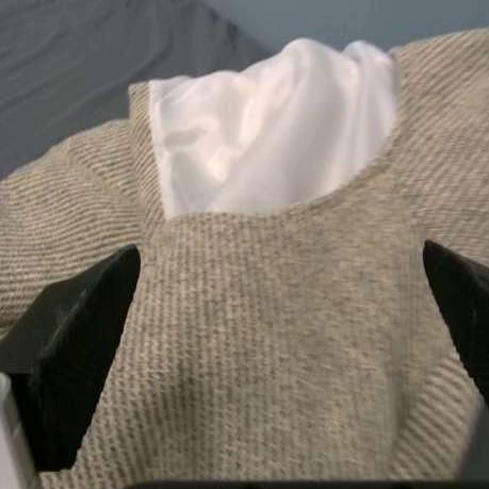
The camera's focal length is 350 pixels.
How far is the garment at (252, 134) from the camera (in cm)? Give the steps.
Actual size ≈ 19.7 cm
Edge pixels: (157, 162), (396, 94)
Apparent size = √((396 - 157)² + (162 - 94)²) = 248 px
Distance = focal length × actual size / apparent size = 350 × 19.7 / 248 = 27.8 cm
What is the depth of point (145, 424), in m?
0.16
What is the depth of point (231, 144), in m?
0.30
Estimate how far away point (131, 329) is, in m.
0.17
